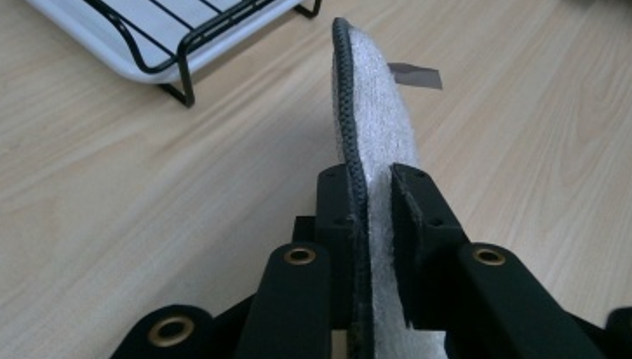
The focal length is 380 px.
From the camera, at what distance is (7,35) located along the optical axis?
20.2 cm

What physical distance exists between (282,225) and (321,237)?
101mm

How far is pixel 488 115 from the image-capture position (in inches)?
9.20

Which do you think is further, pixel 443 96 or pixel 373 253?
pixel 443 96

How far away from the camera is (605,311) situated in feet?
0.596

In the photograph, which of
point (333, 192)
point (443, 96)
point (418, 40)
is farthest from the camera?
point (418, 40)

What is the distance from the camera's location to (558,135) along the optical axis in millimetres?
237

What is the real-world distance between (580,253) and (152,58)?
236 mm

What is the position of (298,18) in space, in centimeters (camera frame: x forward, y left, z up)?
(24.8, 1.1, 10.6)

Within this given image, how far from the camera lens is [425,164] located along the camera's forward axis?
0.206 m

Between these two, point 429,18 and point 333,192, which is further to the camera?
point 429,18

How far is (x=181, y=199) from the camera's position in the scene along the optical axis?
0.174 metres

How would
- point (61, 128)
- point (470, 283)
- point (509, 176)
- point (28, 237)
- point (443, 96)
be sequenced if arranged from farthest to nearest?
point (443, 96) → point (509, 176) → point (61, 128) → point (28, 237) → point (470, 283)

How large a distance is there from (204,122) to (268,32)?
3.14 inches

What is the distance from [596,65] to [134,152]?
0.332 meters

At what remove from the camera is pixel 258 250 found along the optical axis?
0.555 ft

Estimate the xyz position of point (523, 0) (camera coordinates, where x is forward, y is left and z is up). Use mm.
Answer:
(311, -179, 155)

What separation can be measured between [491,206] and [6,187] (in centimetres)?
22.8

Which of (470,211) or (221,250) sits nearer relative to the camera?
(221,250)

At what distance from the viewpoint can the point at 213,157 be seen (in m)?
0.187

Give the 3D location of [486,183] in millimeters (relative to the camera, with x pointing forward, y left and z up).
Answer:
(207, -96, -2)

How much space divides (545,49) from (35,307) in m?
0.347

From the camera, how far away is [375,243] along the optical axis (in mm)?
94
